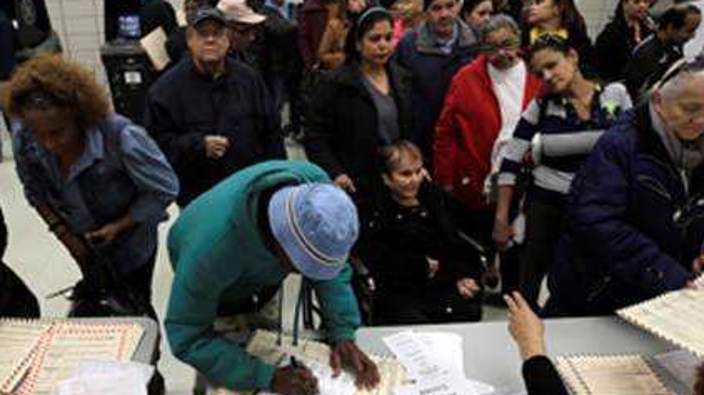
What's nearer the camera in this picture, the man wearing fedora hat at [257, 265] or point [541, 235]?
the man wearing fedora hat at [257, 265]
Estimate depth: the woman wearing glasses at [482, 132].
2.73m
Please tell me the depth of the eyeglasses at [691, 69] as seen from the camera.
1.74m
